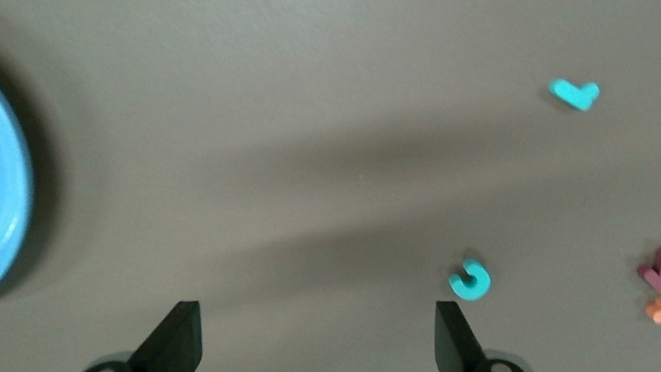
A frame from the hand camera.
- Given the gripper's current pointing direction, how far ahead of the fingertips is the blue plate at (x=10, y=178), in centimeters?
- 8.8 centimeters
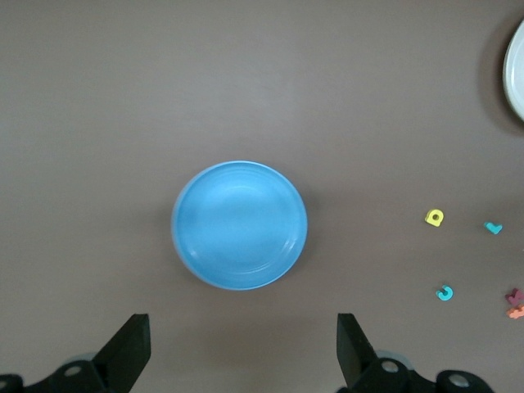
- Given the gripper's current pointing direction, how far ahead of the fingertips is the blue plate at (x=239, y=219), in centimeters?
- 32.4 centimeters
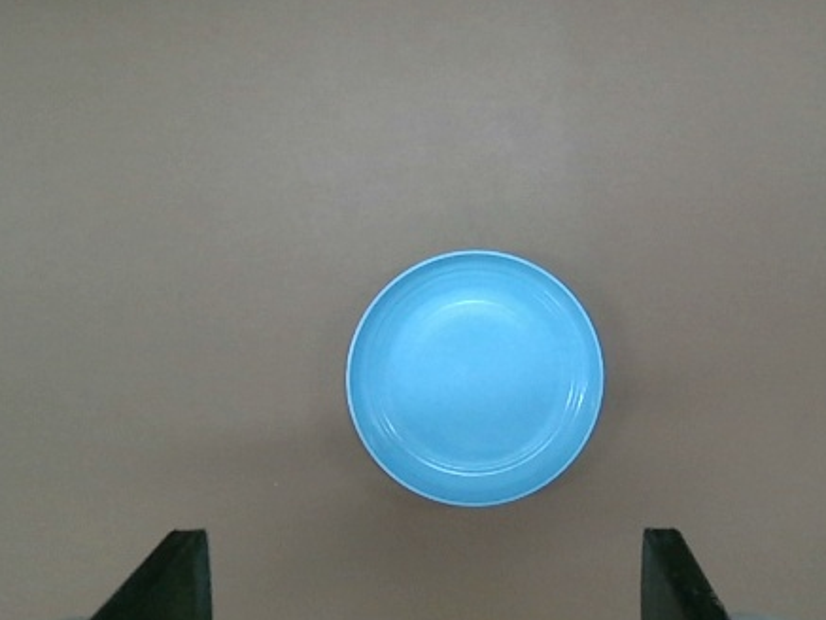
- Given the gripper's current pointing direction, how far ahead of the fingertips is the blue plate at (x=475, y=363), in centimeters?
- 41.3 centimeters
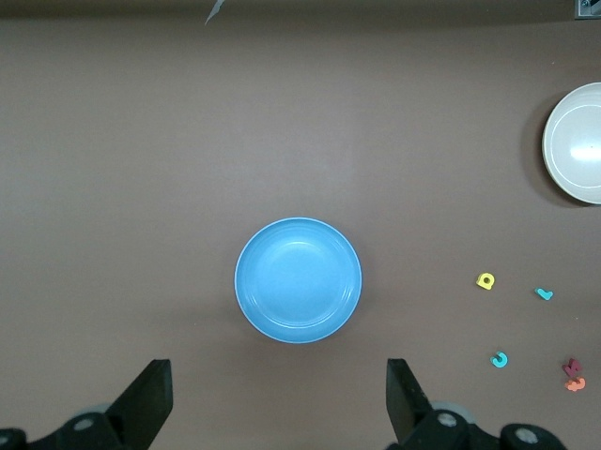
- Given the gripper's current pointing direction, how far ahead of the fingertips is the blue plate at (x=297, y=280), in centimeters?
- 41.5 centimeters
